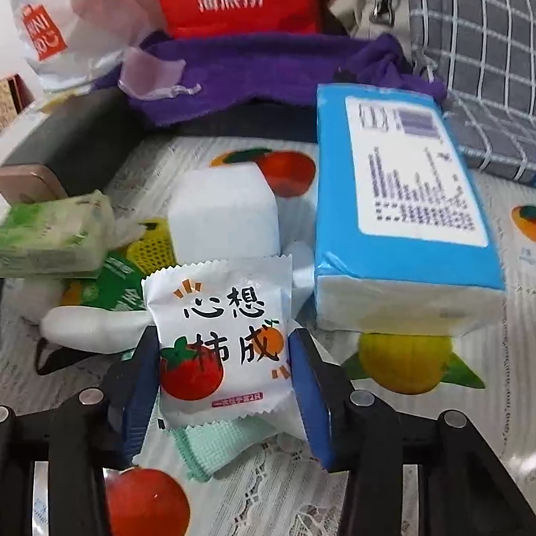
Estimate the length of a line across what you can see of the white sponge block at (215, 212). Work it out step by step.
Physical size ≈ 4.9 cm
Endpoints: (167, 217), (276, 207)
Apparent size = √((276 − 167)² + (217 − 207)²) = 109 px
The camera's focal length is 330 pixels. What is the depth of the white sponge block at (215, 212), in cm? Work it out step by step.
Distance = focal length × physical size / apparent size = 330 × 4.9 / 109 = 14.8 cm
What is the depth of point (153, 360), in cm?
9.9
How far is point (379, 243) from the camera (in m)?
0.12
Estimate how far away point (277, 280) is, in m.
0.13
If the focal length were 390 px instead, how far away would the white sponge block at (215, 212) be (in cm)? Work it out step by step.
Distance = focal length × physical size / apparent size = 390 × 4.9 / 109 = 17.5 cm
